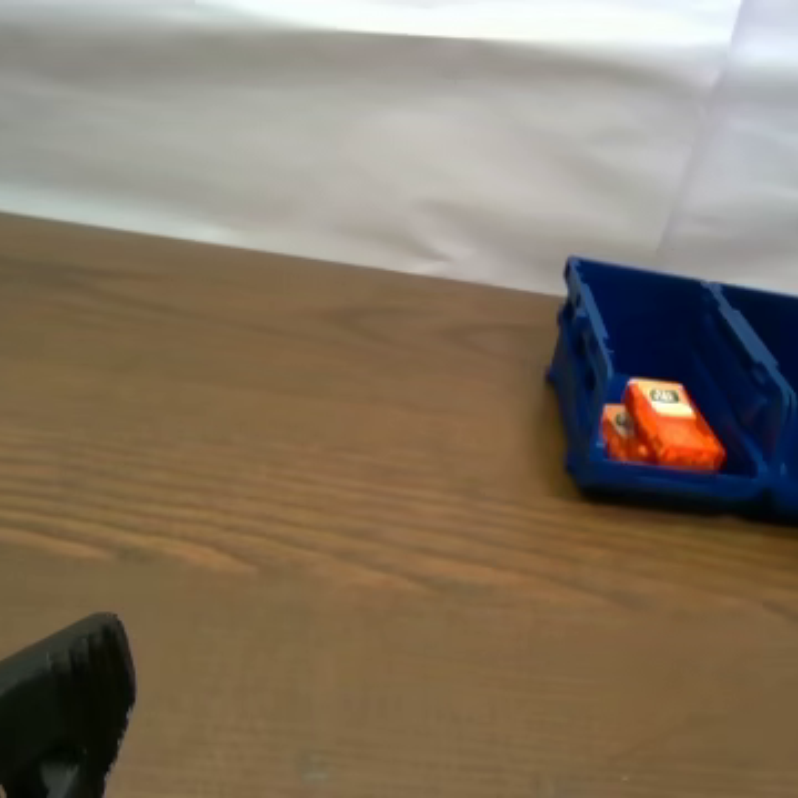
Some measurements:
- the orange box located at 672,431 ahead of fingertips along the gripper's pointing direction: 27.2 cm
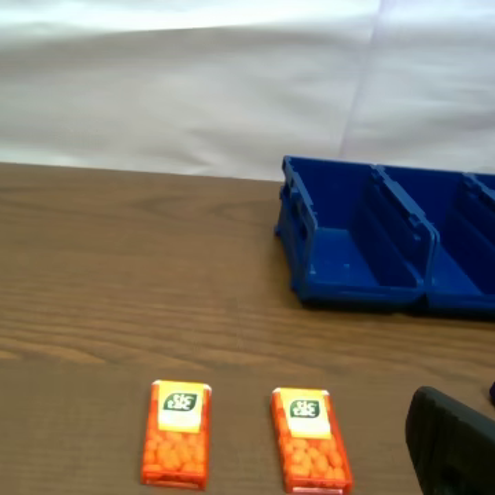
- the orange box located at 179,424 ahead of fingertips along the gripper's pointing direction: 12.1 cm
